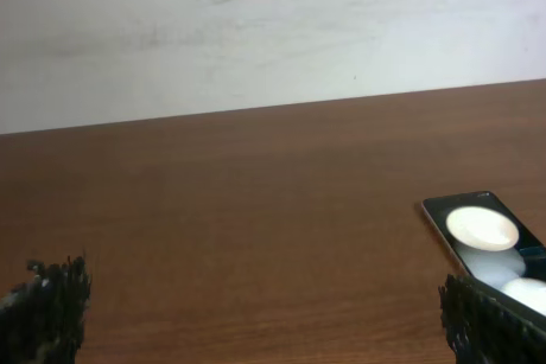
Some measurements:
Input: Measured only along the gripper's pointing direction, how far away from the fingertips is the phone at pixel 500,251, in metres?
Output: 0.174 m
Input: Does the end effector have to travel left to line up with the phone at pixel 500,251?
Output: no
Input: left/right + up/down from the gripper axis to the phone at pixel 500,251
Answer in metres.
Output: right: 0.185 m / down: 0.134 m
